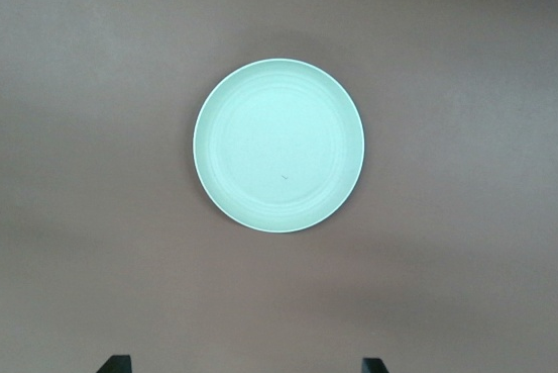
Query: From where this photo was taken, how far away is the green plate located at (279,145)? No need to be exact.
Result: ~53 cm
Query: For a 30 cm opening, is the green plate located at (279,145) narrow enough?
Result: yes
